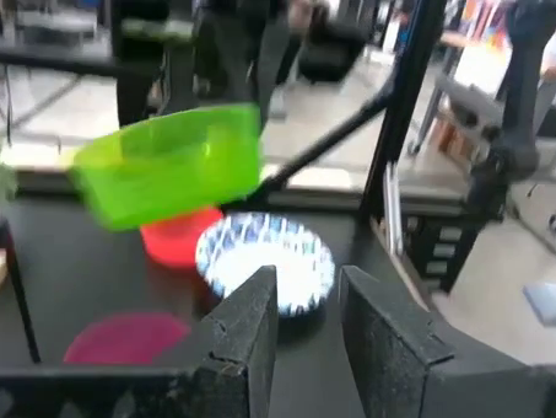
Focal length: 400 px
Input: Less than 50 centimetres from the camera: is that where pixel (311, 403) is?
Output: yes
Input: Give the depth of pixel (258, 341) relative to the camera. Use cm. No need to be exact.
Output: around 7 centimetres
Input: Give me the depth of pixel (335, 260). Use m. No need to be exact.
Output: around 0.65 metres
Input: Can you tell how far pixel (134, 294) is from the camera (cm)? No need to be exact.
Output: around 51 centimetres
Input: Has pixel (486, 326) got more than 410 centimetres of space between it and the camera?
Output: no
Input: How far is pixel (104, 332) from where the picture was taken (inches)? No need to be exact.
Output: around 16 inches
